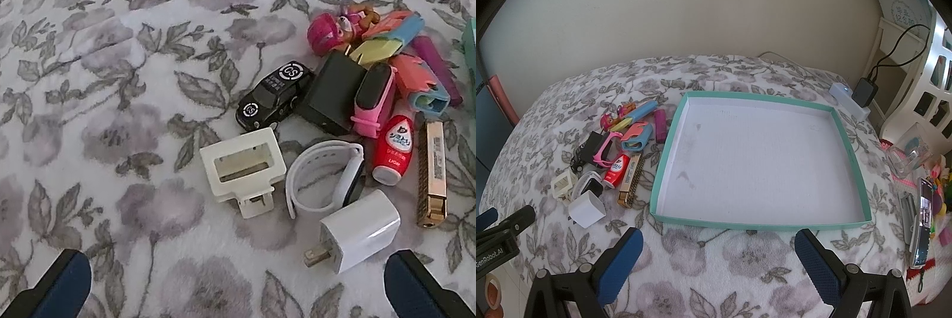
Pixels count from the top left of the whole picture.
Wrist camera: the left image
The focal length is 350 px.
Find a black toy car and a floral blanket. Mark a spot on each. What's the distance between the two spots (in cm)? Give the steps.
Black toy car: at (275, 98), depth: about 25.6 cm
Floral blanket: at (66, 115), depth: about 29.7 cm
Offset across the image: about 18.7 cm
Depth offset = 29.7 - 25.6 = 4.1 cm
Straight-line distance = sqrt(offset across the image^2 + depth offset^2) = sqrt(18.7^2 + 4.1^2) = 19.1 cm
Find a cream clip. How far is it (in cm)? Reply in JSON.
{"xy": [242, 169], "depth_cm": 24.4}
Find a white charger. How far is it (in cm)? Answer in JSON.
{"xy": [359, 230], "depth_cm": 18.4}
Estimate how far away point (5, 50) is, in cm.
36.8
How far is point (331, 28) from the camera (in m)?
0.27
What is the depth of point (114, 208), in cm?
24.8
